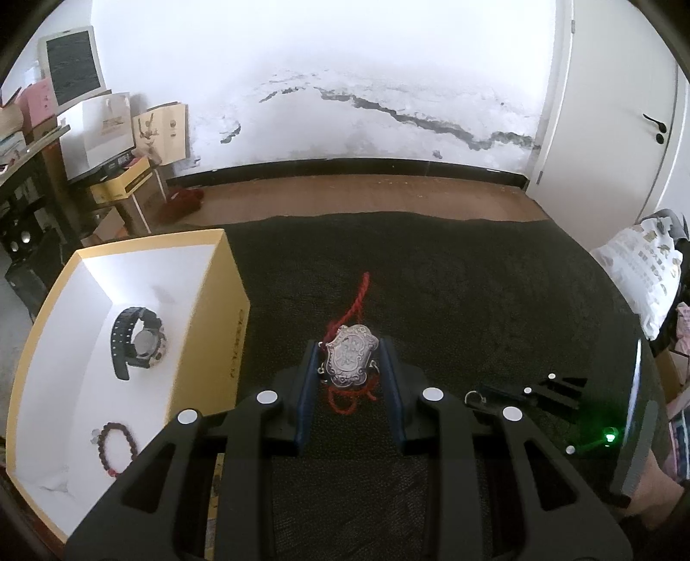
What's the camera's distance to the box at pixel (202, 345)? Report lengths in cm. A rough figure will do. 16 cm
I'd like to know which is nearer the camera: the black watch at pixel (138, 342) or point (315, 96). The black watch at pixel (138, 342)
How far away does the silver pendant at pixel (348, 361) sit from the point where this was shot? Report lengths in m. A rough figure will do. 0.11 m
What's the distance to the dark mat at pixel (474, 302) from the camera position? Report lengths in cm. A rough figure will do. 31 cm
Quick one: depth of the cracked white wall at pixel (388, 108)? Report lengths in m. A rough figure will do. 1.22 m
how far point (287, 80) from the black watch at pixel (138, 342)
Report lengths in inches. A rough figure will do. 54 in
